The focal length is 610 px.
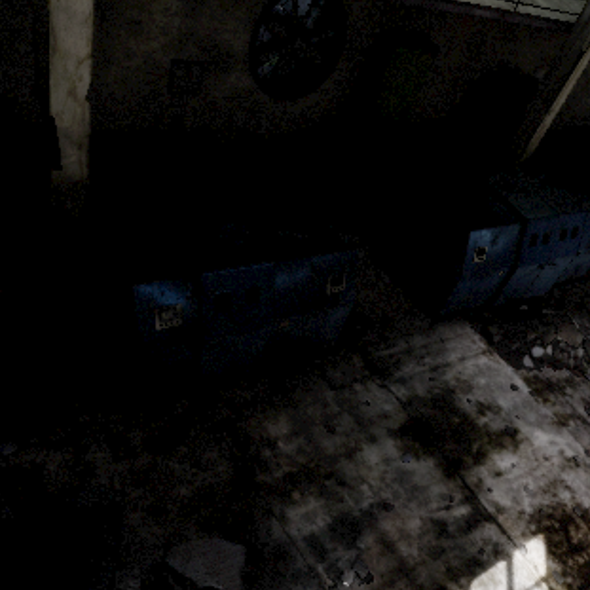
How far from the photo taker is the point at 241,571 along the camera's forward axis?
651 cm

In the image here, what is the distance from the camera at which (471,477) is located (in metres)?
8.51

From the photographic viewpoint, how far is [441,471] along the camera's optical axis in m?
8.43

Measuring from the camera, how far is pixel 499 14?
1165 cm

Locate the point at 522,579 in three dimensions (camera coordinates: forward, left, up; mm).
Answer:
(7379, -3082, -3832)

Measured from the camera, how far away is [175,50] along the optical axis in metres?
11.7

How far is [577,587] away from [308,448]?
167 inches

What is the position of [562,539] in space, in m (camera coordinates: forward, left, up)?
(8.07, -3.94, -3.58)

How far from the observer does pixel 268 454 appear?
7856 mm

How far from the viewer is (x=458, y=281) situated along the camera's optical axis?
10.6 metres

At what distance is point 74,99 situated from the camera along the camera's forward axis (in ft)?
25.9

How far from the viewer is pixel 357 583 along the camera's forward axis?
6.75 meters

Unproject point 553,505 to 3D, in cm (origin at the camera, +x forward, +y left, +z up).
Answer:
(852, -396, -321)
